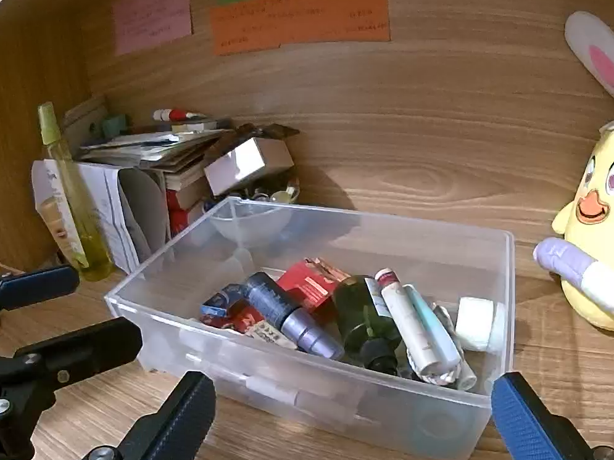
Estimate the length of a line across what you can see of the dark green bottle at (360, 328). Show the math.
Physical span ~ 3.6 cm
Endpoints: (341, 334), (392, 320)
Span in the image = sqrt((392 - 341)**2 + (334 - 320)**2) = 53 px
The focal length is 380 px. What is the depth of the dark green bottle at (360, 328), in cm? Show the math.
Depth = focal length * physical span / span in the image = 380 * 3.6 / 53 = 25.8 cm
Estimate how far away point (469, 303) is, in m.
0.261
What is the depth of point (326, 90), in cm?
36.9
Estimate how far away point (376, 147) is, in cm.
39.1
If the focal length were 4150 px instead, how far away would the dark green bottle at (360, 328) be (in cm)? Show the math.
Depth = focal length * physical span / span in the image = 4150 * 3.6 / 53 = 281.9 cm
